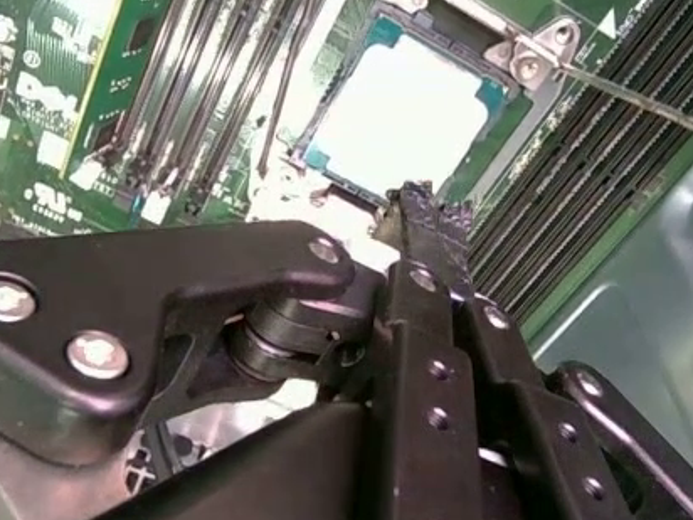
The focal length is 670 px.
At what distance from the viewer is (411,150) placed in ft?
0.70

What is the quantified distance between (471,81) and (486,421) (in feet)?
0.41

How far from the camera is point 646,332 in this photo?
0.20 m

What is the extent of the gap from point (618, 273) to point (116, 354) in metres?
0.20

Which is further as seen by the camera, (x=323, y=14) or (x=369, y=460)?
(x=323, y=14)

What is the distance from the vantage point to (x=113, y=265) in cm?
8.6

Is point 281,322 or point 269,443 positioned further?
point 281,322

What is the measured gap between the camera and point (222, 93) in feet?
0.69

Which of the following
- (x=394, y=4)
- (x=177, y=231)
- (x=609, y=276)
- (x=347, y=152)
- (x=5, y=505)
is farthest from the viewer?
(x=609, y=276)

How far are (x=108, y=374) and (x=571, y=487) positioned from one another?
0.06 meters

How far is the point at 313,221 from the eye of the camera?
23.1 centimetres

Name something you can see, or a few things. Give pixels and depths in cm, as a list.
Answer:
- thin locking lever (638, 100): 15.7 cm

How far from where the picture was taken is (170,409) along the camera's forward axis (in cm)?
9.9

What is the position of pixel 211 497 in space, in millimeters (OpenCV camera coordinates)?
(-13, 23, 65)

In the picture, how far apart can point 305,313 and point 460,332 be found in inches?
1.20

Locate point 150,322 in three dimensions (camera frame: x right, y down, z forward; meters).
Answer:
(-0.023, 0.007, 0.080)

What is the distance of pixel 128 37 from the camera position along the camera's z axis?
184mm

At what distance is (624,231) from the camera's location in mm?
231
